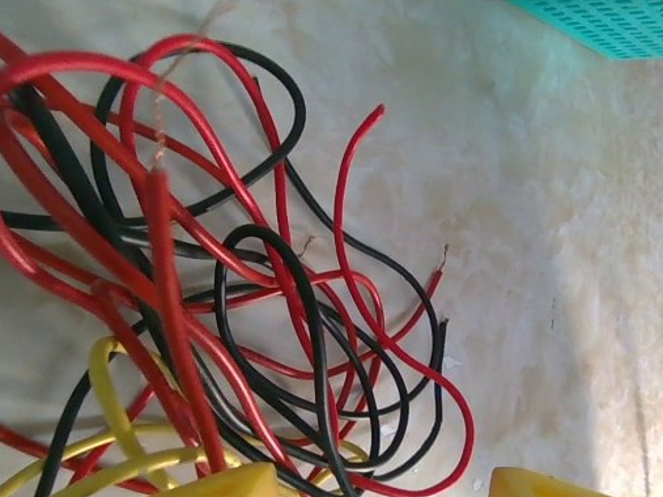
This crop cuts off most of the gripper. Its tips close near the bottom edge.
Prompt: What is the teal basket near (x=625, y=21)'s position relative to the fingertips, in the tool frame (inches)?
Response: That's 5.4 in right, 3.5 in up and 10.4 in forward.

